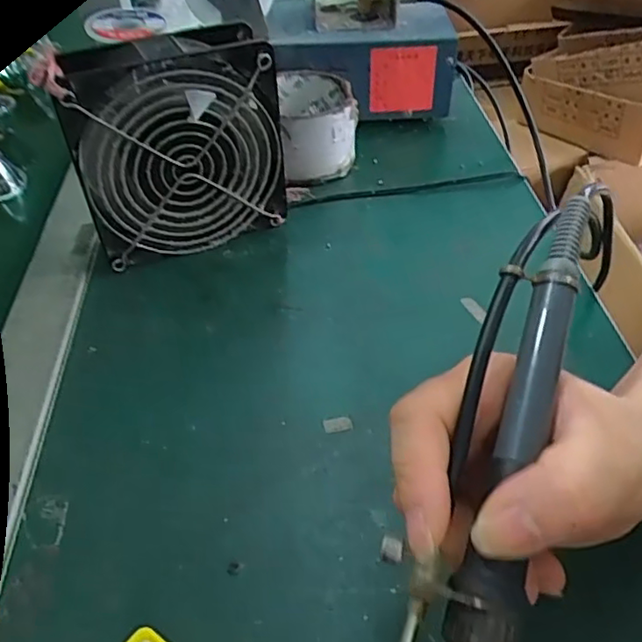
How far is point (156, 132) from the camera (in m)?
0.354
